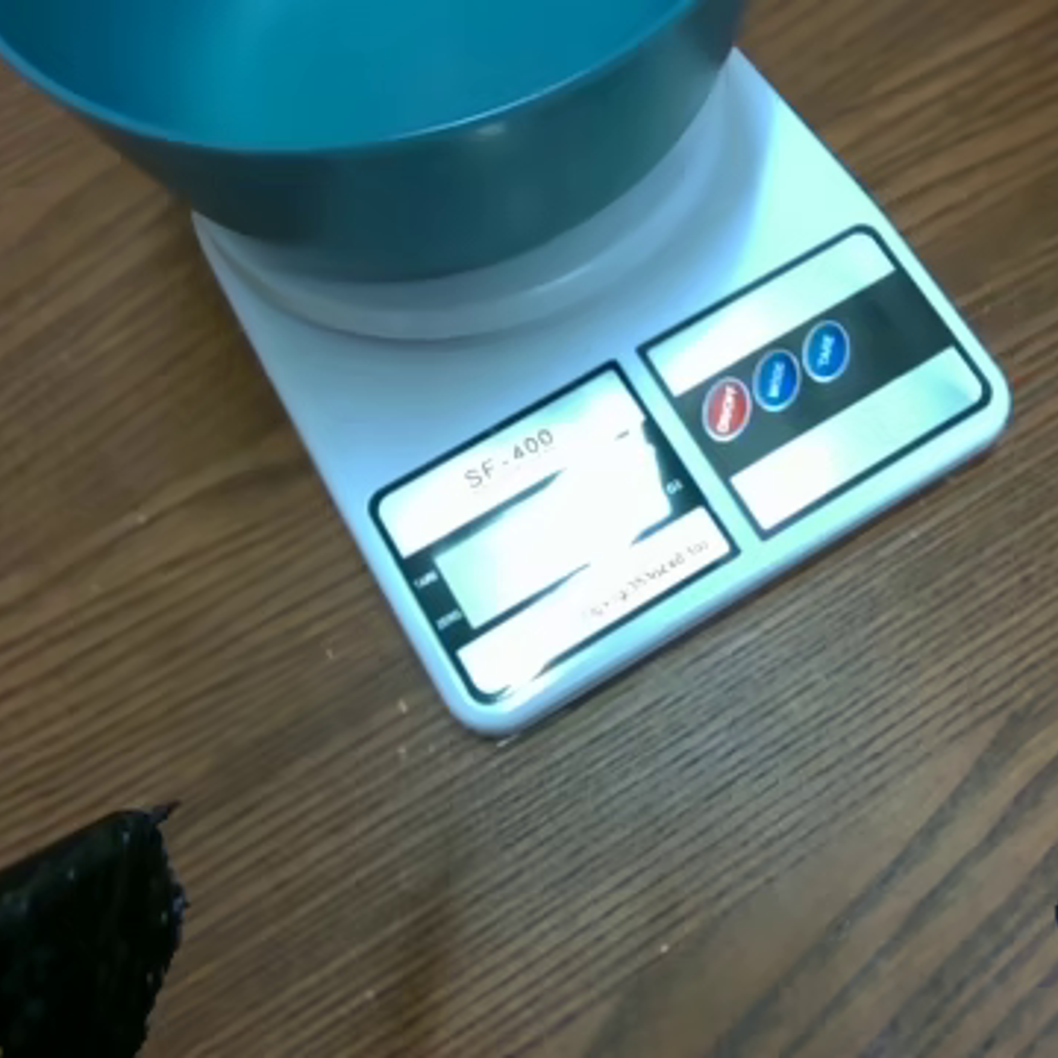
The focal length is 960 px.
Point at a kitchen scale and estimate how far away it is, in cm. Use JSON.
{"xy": [615, 415], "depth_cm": 22.5}
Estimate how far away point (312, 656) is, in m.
0.23
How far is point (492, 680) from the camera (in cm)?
20.9
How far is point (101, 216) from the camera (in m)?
0.28
